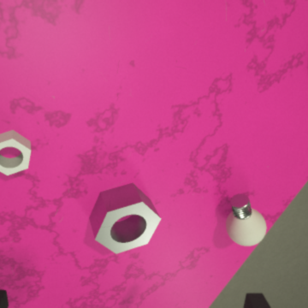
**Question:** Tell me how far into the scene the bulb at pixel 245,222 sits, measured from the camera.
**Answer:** It's roughly 23.5 centimeters from the lens.

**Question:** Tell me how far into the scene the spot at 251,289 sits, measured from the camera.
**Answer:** It's roughly 203.7 centimeters from the lens.

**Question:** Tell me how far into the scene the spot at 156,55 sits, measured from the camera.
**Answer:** It's roughly 16.7 centimeters from the lens.

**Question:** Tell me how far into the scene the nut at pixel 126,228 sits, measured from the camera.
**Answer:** It's roughly 21.5 centimeters from the lens.

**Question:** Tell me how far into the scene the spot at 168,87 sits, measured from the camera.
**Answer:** It's roughly 18.0 centimeters from the lens.

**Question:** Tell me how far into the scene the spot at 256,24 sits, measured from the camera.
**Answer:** It's roughly 18.0 centimeters from the lens.

